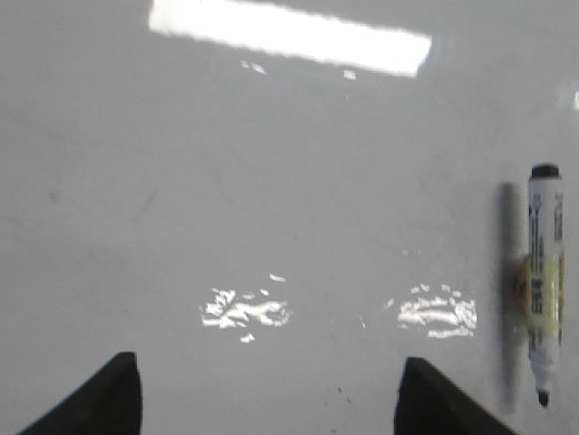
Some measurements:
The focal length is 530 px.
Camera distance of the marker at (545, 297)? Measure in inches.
11.0 in
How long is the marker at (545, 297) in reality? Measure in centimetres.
13.3 cm
